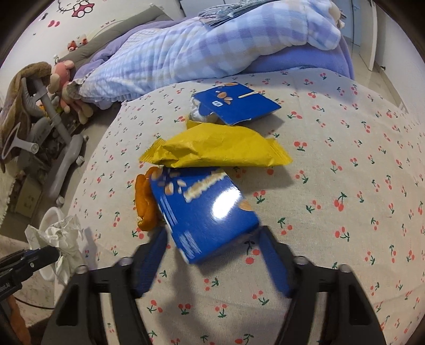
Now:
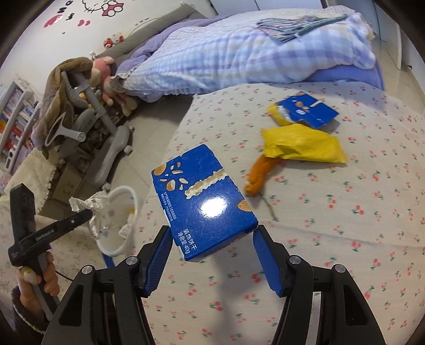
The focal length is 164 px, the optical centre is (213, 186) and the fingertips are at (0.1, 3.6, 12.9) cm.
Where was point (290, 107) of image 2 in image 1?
[206, 98]
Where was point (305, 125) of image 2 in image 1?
[220, 123]
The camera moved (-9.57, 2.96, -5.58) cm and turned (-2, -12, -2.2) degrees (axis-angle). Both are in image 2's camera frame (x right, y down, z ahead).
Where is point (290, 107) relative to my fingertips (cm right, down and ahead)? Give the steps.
Same point in image 1: (206, 98)
Lens distortion: too large to triangulate
Depth ≈ 22.5 cm
Right of the camera ≈ 12.6 cm
Down from the camera ≈ -13.1 cm
From the fingertips = (right, down, depth) - fingertips = (12.6, -13.1, 22.5) - (0.1, 3.6, 12.9) = (12.5, -16.7, 9.6) cm
Between the fingers? no
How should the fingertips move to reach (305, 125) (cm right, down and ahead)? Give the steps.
Same point in image 1: (220, 123)
Lens distortion: too large to triangulate
Depth ≈ 20.5 cm
Right of the camera ≈ 13.7 cm
Down from the camera ≈ -9.2 cm
From the fingertips = (right, down, depth) - fingertips = (13.7, -9.2, 20.5) - (0.1, 3.6, 12.9) = (13.6, -12.8, 7.6) cm
Between the fingers? no
